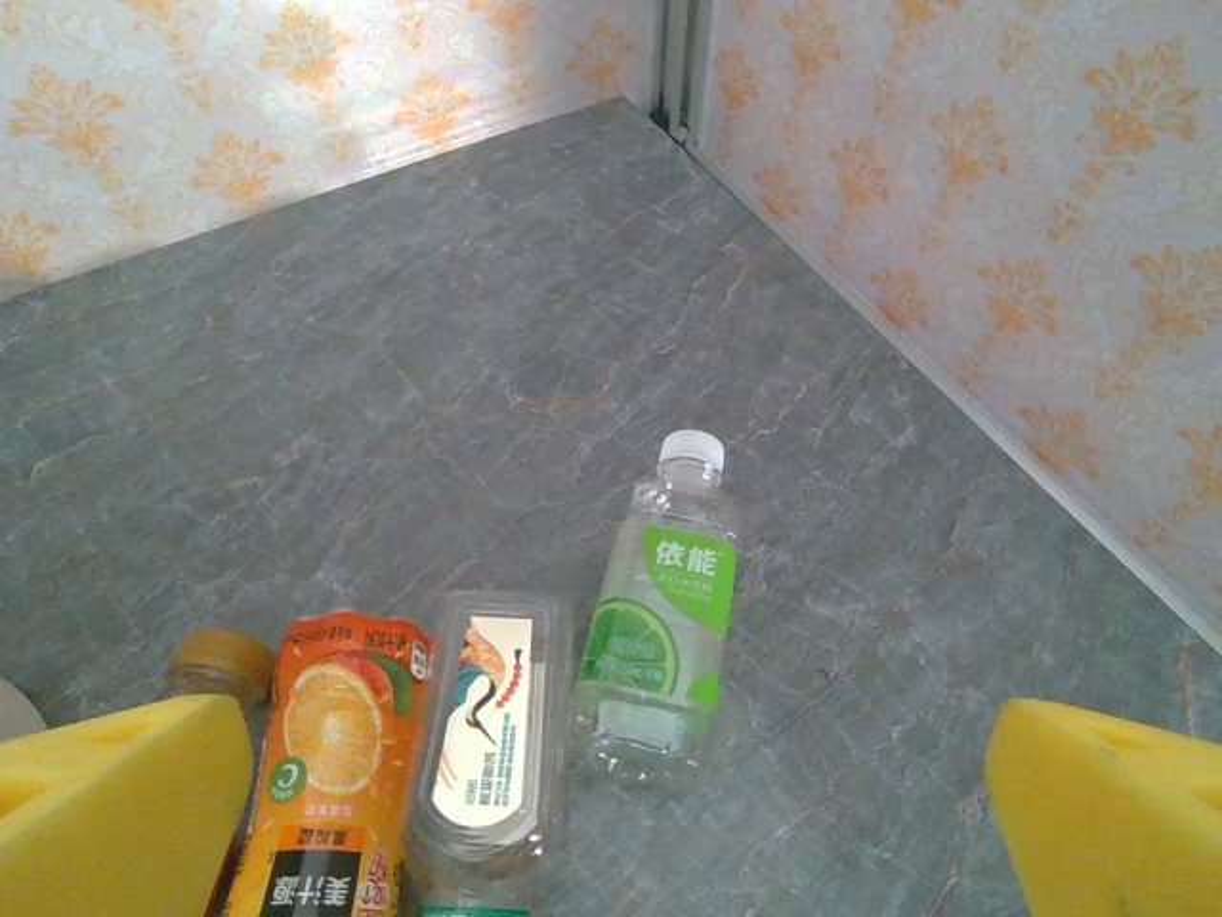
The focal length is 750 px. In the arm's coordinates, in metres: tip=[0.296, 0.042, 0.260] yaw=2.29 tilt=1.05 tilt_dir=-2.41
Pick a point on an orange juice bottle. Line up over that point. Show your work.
Orange juice bottle: at (350, 711)
Spot straight below the gripper: (639, 886)
Offset right in the image: about -0.108 m
Offset up in the image: about 0.054 m
Image right, in the arm's axes = (cos(yaw), sin(yaw)) = (cos(2.29), sin(2.29)) = (-0.659, 0.752)
Image up, in the arm's axes = (-sin(yaw), cos(yaw)) = (-0.752, -0.659)
Move = offset right * image right + offset up * image up = -0.108 * (-0.659, 0.752) + 0.054 * (-0.752, -0.659) = (0.031, -0.117) m
Goal = tip + move = (0.296, 0.042) + (0.031, -0.117) = (0.327, -0.075) m
Distance to move = sqrt(0.031^2 + (-0.117)^2) = 0.121 m
Lined up to begin with (within 0.02 m)? 0.121 >= 0.02, so no
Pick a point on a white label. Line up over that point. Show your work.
White label: at (482, 768)
Spot straight below the gripper: (639, 886)
Offset right in the image: about -0.056 m
Offset up in the image: about 0.033 m
Image right, in the arm's axes = (cos(yaw), sin(yaw)) = (cos(2.29), sin(2.29)) = (-0.659, 0.752)
Image up, in the arm's axes = (-sin(yaw), cos(yaw)) = (-0.752, -0.659)
Move = offset right * image right + offset up * image up = -0.056 * (-0.659, 0.752) + 0.033 * (-0.752, -0.659) = (0.012, -0.064) m
Goal = tip + move = (0.296, 0.042) + (0.012, -0.064) = (0.308, -0.022) m
Distance to move = sqrt(0.012^2 + (-0.064)^2) = 0.065 m
Lined up to begin with (within 0.02 m)? 0.065 >= 0.02, so no
